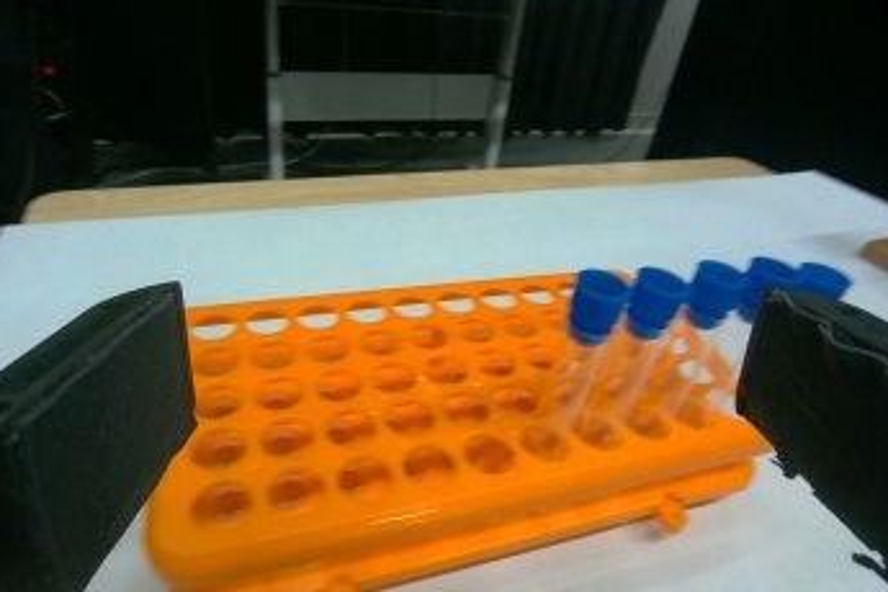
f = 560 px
- Where should a robot be, right or left of the blue cap at <603, 292>, to pull it away from the side edge of the picture it's nearest?
- left
- If air were blown at the test tube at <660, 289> from the photo's middle outward, which way would the test tube be pushed, left or right?
- right
